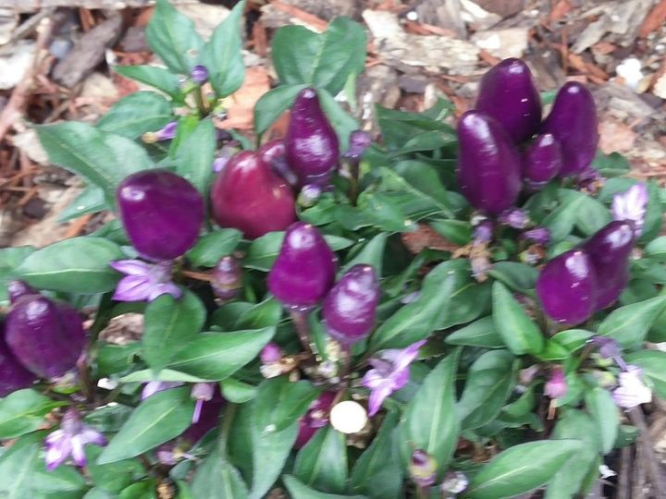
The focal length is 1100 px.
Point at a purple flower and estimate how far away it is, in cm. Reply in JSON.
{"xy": [388, 373], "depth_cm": 25.0}
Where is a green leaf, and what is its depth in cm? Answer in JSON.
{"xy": [433, 416], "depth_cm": 25.0}
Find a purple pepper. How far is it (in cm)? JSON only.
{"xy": [487, 164], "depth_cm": 25.9}
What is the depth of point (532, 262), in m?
0.276
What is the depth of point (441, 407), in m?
0.250
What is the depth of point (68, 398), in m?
0.258
